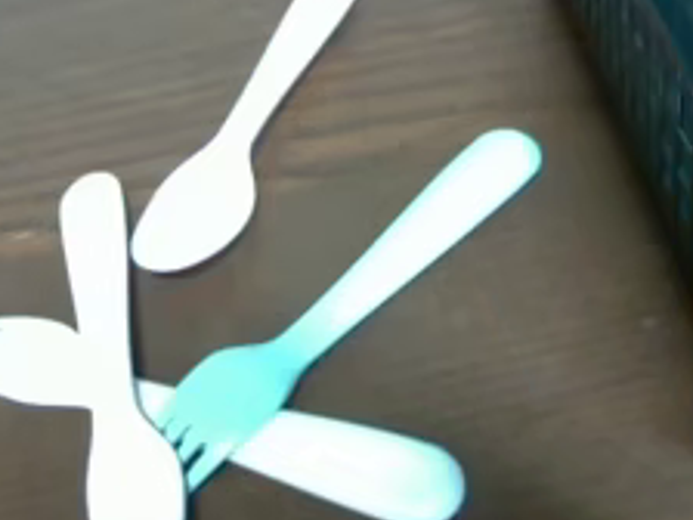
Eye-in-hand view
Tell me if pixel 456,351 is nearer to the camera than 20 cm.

No.

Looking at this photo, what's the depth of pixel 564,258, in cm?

28.9 cm.

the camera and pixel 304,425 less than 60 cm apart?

Yes.

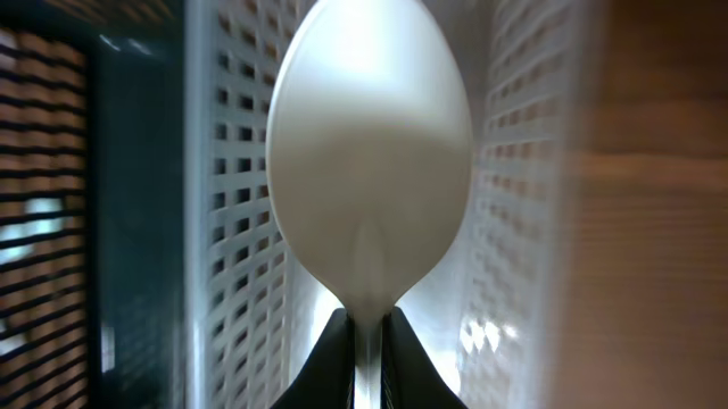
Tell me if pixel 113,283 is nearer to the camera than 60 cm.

Yes.

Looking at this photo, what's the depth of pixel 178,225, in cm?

22.4 cm.

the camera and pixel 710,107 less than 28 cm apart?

Yes.

